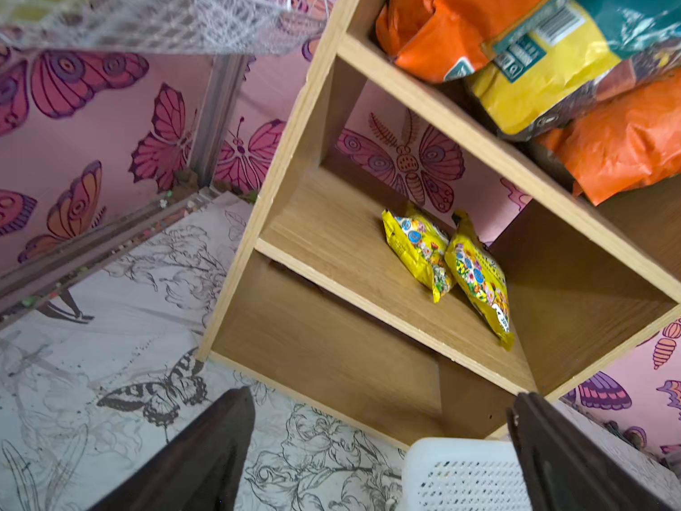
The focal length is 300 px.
In the wrist view, how should the gripper be shifted to sit in line with the white plastic basket at [256, 12]? Left: 3in; up: 5in.
Does the TCP fall short of the white plastic basket at [256, 12] after 9in along its heading? Nope.
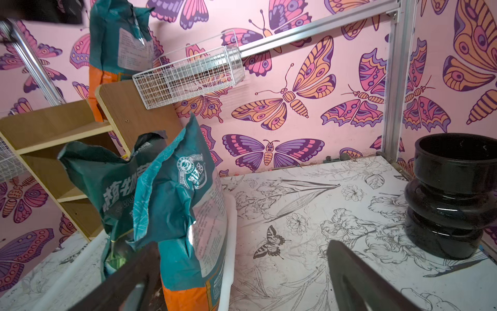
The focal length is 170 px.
Does the TCP fall short of the black pot at [449, 195] after 9in along its heading? Nope.
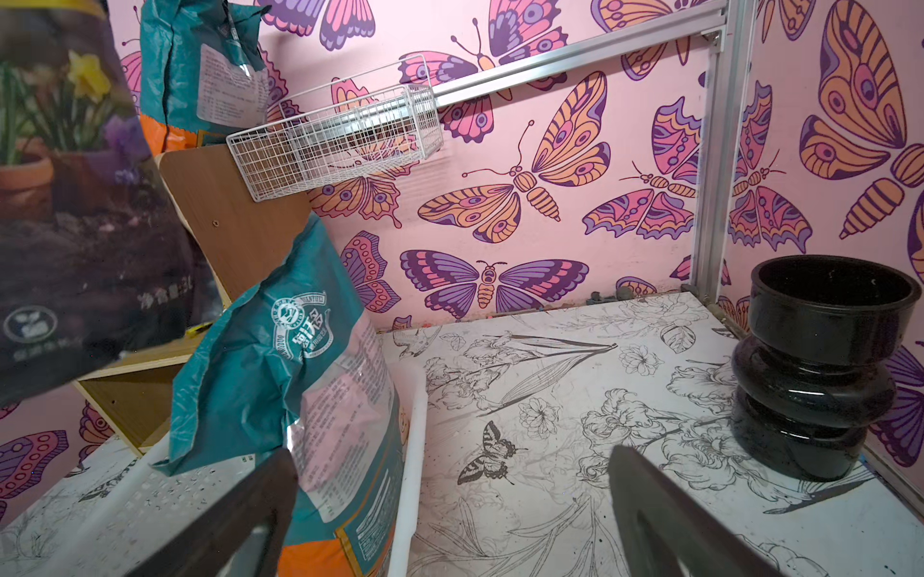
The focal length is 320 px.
Does the TCP fall short of the black pot at [829, 315] after 10in along its heading? Nope.
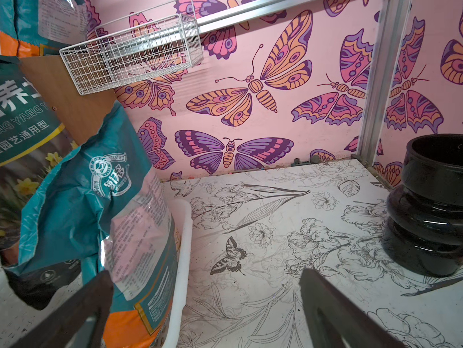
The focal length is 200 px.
Does the TCP fall short of the black pot at [438, 208] after 15in along its heading? Nope.
